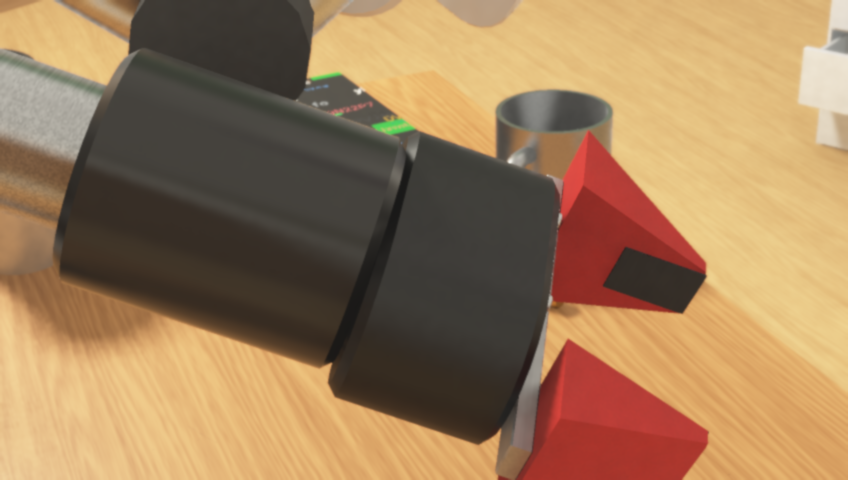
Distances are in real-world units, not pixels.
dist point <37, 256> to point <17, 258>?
11mm
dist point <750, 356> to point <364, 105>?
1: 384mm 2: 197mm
1
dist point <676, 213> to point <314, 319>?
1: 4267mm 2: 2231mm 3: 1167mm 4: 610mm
2
